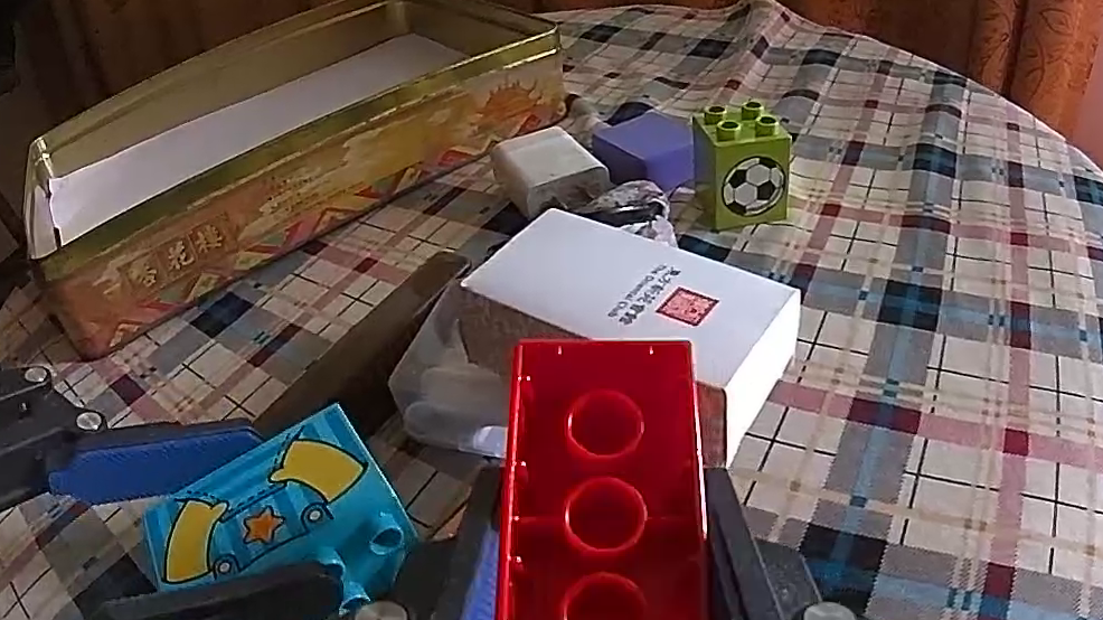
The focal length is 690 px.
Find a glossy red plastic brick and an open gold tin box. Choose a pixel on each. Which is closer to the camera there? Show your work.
Glossy red plastic brick: at (602, 529), depth ≈ 10.3 cm
Open gold tin box: at (321, 199), depth ≈ 28.7 cm
Comparison: 10.3 < 28.7
Closer: glossy red plastic brick
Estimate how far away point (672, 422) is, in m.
0.11
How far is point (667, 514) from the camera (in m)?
0.10
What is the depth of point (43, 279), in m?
0.21
